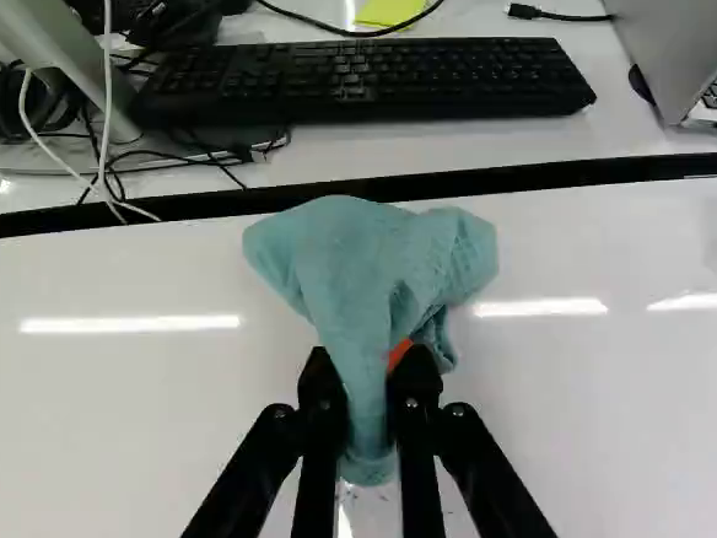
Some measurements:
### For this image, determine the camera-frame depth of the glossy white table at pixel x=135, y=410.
20.0 cm

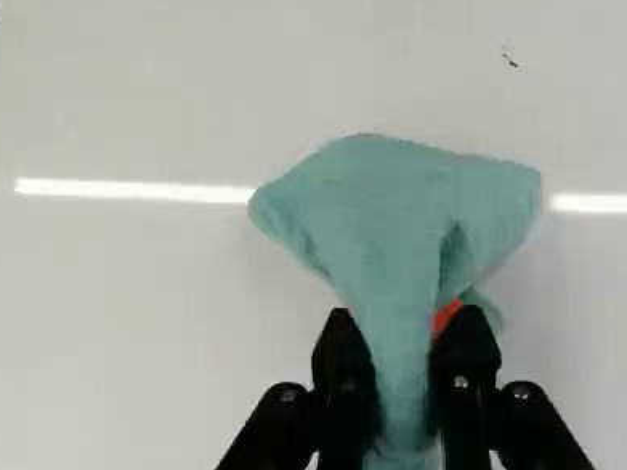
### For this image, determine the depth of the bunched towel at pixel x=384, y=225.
16.8 cm

